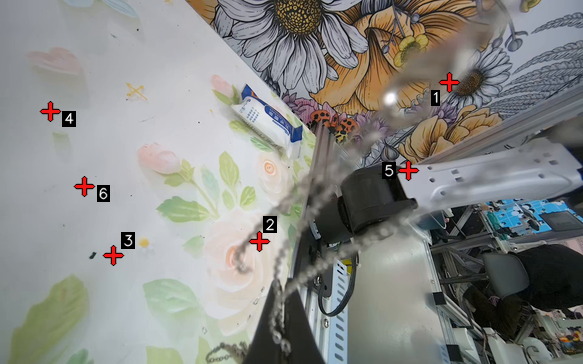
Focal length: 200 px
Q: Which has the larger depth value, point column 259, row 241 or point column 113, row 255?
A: point column 259, row 241
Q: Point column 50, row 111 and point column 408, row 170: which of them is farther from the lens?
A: point column 408, row 170
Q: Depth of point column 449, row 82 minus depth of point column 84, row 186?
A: about 10.7 in
